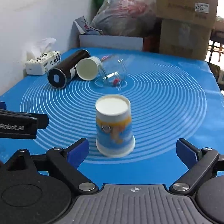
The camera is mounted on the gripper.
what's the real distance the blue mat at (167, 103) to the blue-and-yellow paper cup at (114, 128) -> About 20.1 cm
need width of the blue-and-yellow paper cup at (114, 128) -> About 5.4 cm
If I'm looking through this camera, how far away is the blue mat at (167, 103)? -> About 39.0 cm
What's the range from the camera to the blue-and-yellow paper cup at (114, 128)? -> About 22.5 cm
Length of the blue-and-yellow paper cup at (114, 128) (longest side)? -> About 10.4 cm
